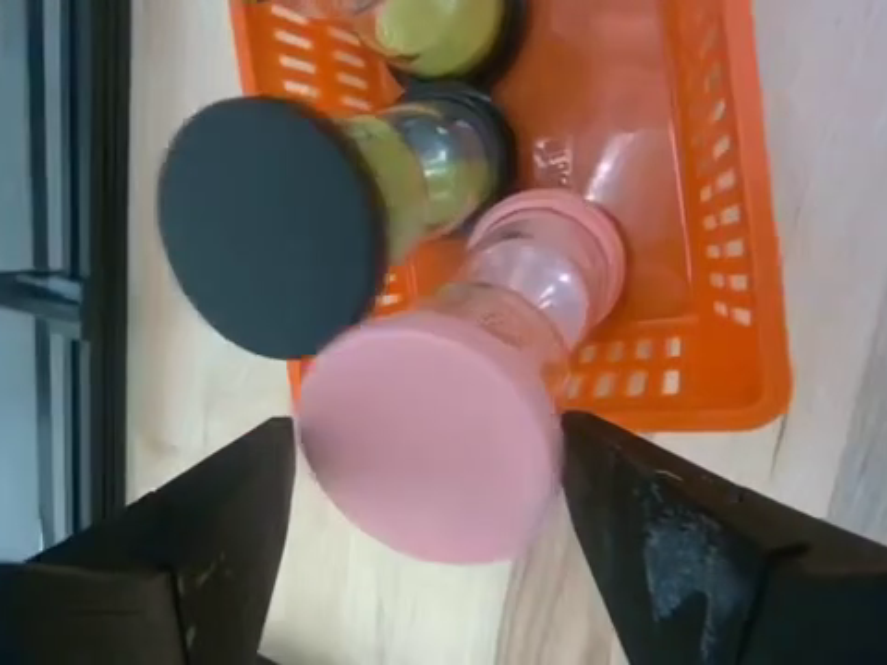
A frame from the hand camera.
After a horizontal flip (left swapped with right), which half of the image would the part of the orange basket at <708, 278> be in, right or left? left
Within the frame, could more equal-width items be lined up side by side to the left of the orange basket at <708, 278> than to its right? yes
